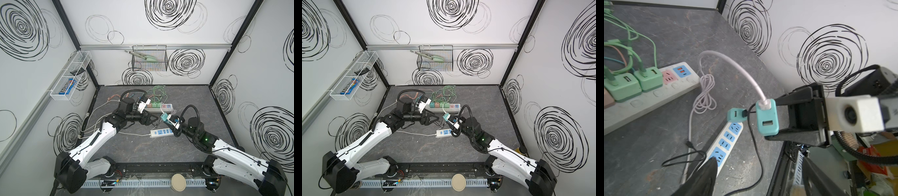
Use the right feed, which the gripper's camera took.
lateral correction for the teal plug @ (766, 119): Right by 0.010 metres
wrist frame vert delta from the tool axis to the teal plug @ (766, 119): Up by 0.009 metres
camera depth of the teal plug @ (766, 119): 0.131 metres
